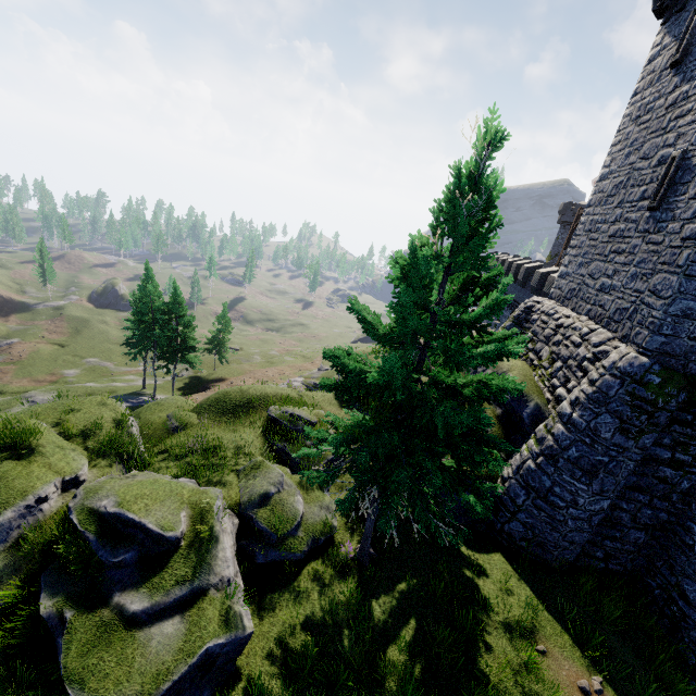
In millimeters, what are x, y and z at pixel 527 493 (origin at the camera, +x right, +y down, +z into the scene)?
(6554, 5287, 12672)

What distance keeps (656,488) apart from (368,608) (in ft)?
35.2

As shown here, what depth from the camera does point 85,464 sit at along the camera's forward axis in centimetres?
1157

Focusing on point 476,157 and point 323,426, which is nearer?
point 476,157

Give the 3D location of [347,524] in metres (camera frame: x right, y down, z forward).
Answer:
(-0.02, 6.72, 13.23)

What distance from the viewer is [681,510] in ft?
40.7

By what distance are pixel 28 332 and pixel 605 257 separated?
81826 mm

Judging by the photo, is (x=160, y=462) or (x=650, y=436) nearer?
(x=650, y=436)

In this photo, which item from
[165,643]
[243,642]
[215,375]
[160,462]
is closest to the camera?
[165,643]

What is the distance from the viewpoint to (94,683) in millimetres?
6777

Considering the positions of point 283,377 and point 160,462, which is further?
point 283,377

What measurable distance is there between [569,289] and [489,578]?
558 inches

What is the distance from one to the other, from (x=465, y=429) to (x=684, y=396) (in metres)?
9.48

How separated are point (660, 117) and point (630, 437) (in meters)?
13.0

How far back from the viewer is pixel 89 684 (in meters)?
6.76

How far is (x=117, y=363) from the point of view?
5669 cm

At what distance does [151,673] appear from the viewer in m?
7.08

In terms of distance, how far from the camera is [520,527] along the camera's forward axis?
12680 millimetres

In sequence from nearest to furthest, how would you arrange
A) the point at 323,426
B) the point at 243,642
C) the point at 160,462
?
the point at 243,642
the point at 160,462
the point at 323,426

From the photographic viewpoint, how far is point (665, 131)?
13562 millimetres

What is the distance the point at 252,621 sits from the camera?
376 inches

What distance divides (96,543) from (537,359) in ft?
60.3

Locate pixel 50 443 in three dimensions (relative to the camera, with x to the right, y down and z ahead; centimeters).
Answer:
(-990, 317, 1159)
